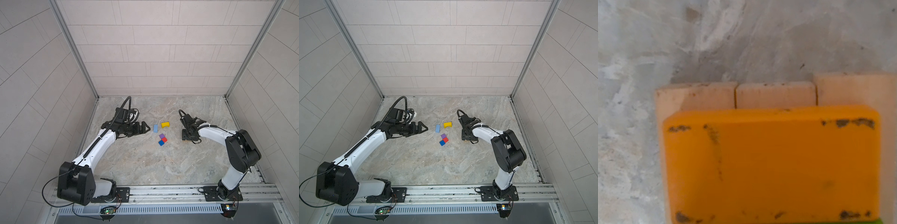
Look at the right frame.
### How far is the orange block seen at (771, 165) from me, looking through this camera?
3.3 inches

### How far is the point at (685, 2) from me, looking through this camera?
4.2 inches

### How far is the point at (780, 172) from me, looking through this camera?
3.3 inches

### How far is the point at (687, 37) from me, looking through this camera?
4.3 inches

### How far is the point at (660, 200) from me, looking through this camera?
4.8 inches

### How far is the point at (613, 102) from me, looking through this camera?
4.6 inches

